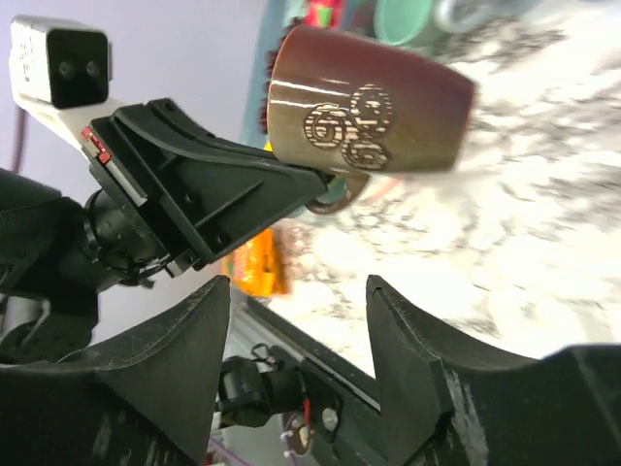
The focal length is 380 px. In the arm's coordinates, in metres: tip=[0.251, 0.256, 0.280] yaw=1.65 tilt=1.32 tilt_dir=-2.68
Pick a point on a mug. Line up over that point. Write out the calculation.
Mug: at (361, 107)
Going straight down, the gripper lands at: (586, 305)
Gap right in the picture: about 0.020 m (measured in the arm's xy plane; from this camera angle, the point appears left of the landing spot)
Gap up in the picture: about 0.074 m
Picture right, in the arm's axes = (cos(yaw), sin(yaw)) = (cos(1.65), sin(1.65)) = (-0.079, 0.997)
Picture up, in the arm's axes = (-sin(yaw), cos(yaw)) = (-0.997, -0.079)
Move = gap right * picture right + gap up * picture up = 0.020 * (-0.079, 0.997) + 0.074 * (-0.997, -0.079) = (-0.075, 0.014) m
Goal = tip + move = (0.251, 0.256) + (-0.075, 0.014) = (0.176, 0.270) m
Length of the move = sqrt((-0.075)^2 + 0.014^2) = 0.076 m
Lined up before the move (within 0.02 m)? 0.076 >= 0.02, so no
